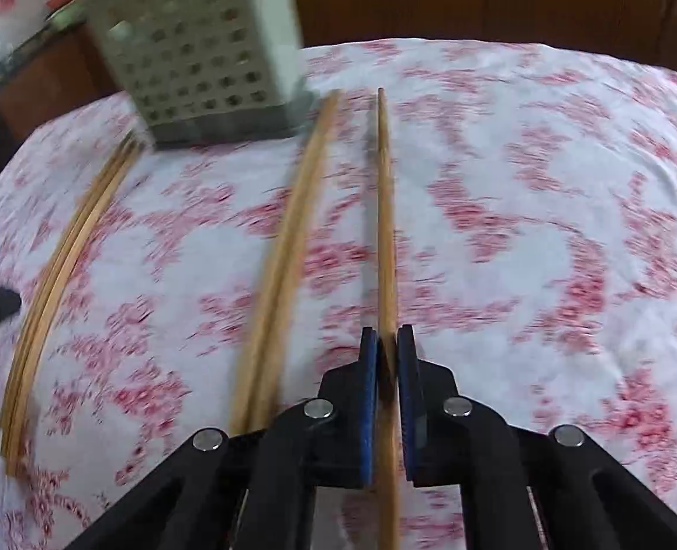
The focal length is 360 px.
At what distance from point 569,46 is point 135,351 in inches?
60.69

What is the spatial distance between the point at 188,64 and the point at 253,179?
0.086m

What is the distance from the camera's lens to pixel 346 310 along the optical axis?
0.465 ft

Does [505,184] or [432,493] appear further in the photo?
[505,184]

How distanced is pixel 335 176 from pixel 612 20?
4.806 feet

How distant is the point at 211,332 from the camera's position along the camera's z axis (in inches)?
5.79

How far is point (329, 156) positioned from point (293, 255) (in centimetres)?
7.1

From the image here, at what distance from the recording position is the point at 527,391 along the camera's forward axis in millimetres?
109

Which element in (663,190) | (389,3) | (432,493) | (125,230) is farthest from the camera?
(389,3)

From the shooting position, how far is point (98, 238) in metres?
0.201

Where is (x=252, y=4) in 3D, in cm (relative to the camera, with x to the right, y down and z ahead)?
(-4.9, -13.5, 14.2)

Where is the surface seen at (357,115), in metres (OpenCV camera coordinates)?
(0.010, -0.102, 0.216)

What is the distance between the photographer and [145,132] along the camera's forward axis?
268 mm

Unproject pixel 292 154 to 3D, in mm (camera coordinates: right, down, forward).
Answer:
(-29, -71, 205)

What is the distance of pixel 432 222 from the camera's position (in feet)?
0.515

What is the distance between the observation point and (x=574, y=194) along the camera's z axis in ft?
0.495

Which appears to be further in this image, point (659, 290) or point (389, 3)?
point (389, 3)

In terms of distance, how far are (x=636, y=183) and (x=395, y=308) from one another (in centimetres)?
15.9

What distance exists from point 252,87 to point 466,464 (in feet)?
0.692

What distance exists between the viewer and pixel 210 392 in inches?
5.22

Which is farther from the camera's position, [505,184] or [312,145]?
[312,145]

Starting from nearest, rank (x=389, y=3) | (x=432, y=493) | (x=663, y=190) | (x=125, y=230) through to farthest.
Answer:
(x=432, y=493), (x=663, y=190), (x=125, y=230), (x=389, y=3)

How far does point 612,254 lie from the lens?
128 mm
